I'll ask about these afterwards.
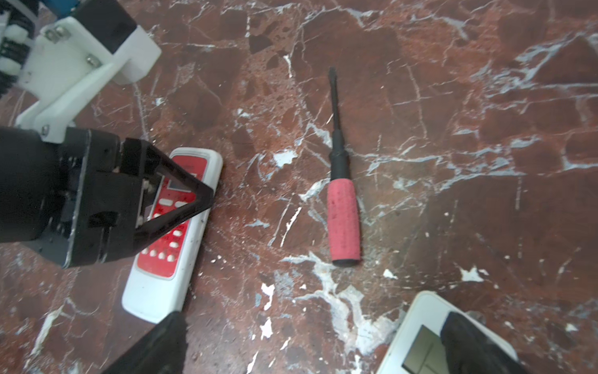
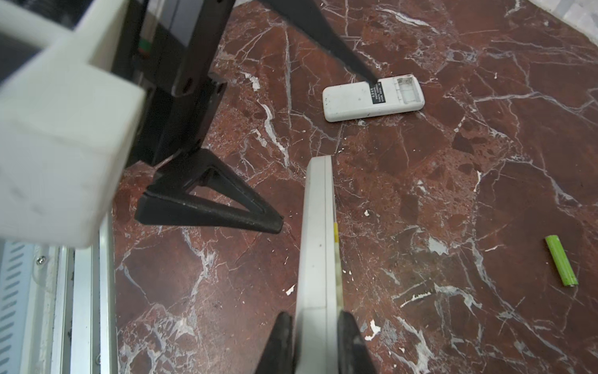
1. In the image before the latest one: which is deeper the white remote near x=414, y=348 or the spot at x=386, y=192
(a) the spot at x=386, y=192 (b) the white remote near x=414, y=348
a
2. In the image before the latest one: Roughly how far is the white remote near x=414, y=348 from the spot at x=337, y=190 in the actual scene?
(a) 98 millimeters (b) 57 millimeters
a
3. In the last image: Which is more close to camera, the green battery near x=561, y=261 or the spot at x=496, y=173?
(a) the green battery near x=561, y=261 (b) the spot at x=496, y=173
a
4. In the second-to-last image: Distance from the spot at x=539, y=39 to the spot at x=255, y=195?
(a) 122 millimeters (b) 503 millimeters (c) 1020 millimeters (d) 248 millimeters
d
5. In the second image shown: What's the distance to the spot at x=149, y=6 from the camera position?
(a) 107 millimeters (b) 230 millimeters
a
